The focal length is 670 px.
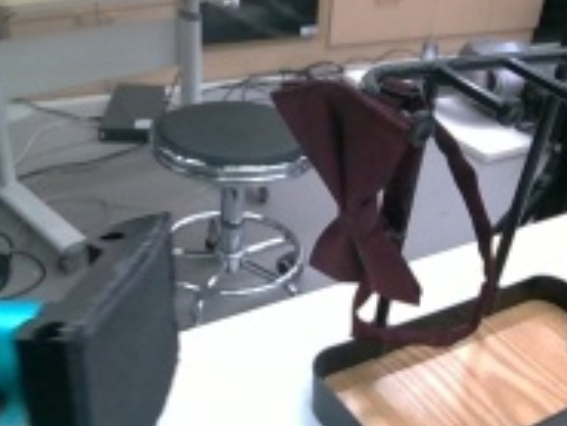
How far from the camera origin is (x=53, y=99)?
2.50 m

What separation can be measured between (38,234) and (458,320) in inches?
57.62

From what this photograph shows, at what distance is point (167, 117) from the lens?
4.291 feet

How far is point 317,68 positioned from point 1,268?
1.81 m

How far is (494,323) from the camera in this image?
429mm

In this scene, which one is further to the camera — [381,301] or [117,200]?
[117,200]

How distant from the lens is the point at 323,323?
0.45 metres

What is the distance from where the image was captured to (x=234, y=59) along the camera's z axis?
281.9cm

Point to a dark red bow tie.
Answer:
(360,191)

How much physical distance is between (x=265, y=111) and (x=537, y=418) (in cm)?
107.2

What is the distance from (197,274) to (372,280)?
1250 mm

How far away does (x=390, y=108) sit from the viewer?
0.817 feet

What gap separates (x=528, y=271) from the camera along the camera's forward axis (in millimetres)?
525

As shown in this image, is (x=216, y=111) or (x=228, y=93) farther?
(x=228, y=93)

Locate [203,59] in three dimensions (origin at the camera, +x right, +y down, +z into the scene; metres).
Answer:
(-0.322, -0.625, 2.755)

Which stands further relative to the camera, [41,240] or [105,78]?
[105,78]

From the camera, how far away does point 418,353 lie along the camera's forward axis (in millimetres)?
401

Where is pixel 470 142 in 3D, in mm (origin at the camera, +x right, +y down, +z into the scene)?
(638, -239, 2248)

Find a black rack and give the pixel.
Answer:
(544, 72)
